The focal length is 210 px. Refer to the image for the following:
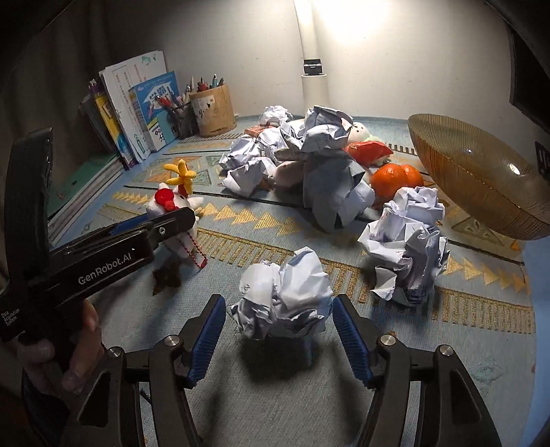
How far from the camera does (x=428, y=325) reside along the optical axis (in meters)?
0.12

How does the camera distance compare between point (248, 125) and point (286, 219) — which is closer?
point (286, 219)

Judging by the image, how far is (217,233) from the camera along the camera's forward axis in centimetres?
21.7

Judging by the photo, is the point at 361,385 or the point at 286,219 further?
the point at 286,219

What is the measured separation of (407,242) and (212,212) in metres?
0.21

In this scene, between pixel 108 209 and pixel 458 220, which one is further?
pixel 108 209

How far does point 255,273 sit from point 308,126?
0.13m

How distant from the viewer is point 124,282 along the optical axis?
19.1 cm

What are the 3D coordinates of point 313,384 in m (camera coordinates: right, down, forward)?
(0.023, 0.090, 0.112)

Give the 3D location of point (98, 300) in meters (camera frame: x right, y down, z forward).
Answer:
(-0.212, 0.067, 0.178)

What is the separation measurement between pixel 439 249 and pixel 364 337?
8.3cm

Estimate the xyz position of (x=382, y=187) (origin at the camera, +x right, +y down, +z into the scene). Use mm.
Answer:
(100, -54, 181)

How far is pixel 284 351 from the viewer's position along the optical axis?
131mm

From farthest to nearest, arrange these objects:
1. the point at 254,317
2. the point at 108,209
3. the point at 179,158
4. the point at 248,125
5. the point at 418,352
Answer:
the point at 248,125 → the point at 179,158 → the point at 108,209 → the point at 254,317 → the point at 418,352

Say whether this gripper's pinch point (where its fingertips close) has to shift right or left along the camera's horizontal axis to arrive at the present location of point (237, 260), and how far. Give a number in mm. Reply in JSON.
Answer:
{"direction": "left", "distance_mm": 38}

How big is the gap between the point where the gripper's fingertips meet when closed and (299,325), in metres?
0.03

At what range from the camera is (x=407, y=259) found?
0.11 m

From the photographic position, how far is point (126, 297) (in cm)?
17.6

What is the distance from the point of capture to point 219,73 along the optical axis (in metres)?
0.39

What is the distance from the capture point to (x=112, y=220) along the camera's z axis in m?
0.29

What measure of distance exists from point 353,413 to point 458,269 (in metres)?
0.15

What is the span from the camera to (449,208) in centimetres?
19.0

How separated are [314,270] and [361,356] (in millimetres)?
55

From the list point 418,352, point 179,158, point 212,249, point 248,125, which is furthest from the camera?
point 248,125

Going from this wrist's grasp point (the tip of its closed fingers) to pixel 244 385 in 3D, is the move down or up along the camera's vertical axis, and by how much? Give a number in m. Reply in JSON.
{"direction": "down", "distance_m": 0.058}

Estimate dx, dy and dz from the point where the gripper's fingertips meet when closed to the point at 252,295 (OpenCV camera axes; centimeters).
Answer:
(-1.4, -1.0, -2.2)

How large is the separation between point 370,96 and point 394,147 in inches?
5.16
